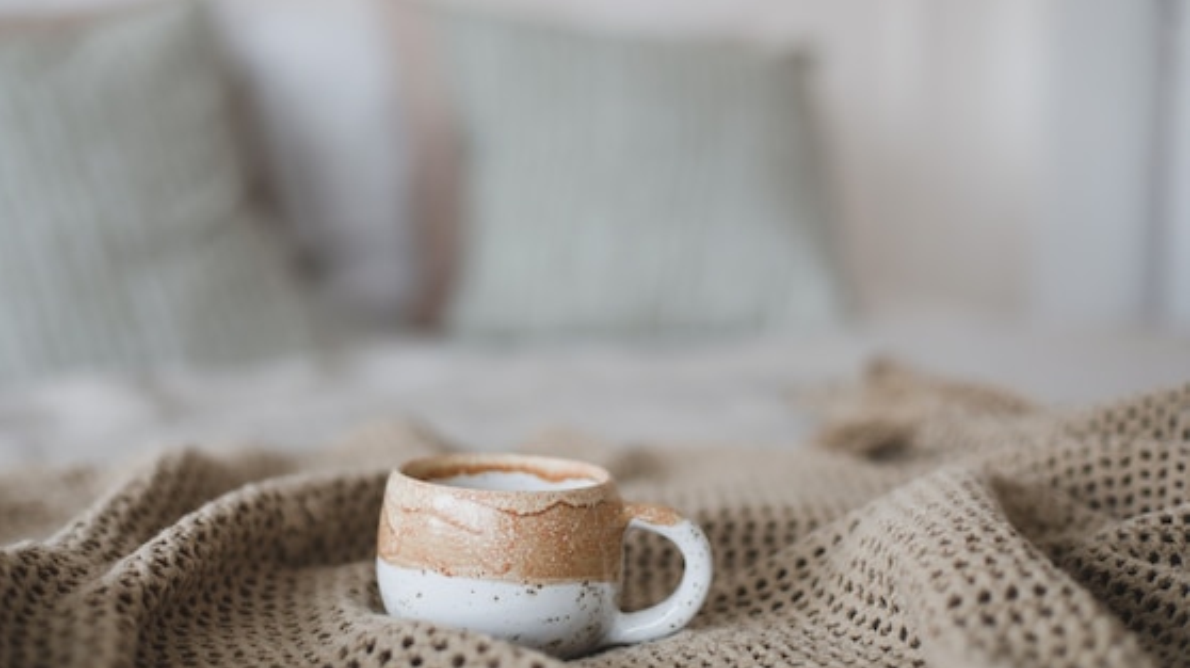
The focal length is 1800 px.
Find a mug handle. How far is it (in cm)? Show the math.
Location: (683, 592)
Opposite edges: (651, 639), (683, 517)
Apparent span = √((683 - 651)² + (639 - 517)²) = 126 px
True span ≈ 5.3 cm
Distance = focal length · true span / apparent span = 1800 · 5.3 / 126 = 75.7 cm
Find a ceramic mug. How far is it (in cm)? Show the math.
Location: (527, 553)
Opposite edges: (382, 523), (706, 587)
Apparent span = √((706 - 382)² + (587 - 523)²) = 330 px
True span ≈ 13.4 cm
Distance = focal length · true span / apparent span = 1800 · 13.4 / 330 = 73.1 cm
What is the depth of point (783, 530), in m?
0.861
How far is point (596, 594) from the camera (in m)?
0.738
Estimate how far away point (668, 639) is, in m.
0.751
